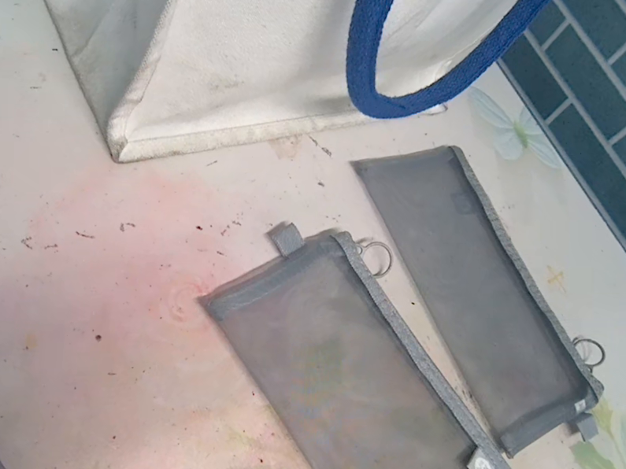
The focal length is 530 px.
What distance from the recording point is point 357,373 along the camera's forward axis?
1.097 feet

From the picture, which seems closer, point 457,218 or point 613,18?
point 457,218

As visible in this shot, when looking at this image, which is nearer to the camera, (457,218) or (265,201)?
(265,201)

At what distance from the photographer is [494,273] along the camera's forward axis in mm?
444

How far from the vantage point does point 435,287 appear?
0.406m

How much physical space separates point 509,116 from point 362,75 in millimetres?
311

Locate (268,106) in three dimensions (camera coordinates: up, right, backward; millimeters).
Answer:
(78, -32, -376)

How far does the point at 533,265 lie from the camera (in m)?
0.476

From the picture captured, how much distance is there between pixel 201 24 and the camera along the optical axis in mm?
284

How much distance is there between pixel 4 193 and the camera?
28.9cm

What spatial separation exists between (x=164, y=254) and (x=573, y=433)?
1.065ft

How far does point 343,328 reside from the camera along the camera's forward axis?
34.7 centimetres

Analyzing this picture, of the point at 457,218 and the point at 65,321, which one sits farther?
the point at 457,218

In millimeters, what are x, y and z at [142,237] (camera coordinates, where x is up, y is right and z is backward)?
(-4, -103, -314)

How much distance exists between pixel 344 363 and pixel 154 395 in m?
0.123

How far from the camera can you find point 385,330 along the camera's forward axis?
36.3 cm

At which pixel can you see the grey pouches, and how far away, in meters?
[368,418], 0.322 meters
